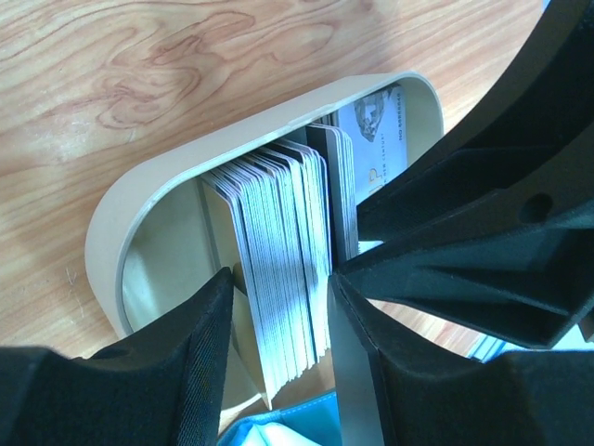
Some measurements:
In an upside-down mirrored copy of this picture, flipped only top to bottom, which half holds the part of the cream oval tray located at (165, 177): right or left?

left

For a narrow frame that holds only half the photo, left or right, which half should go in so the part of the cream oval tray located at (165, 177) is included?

left

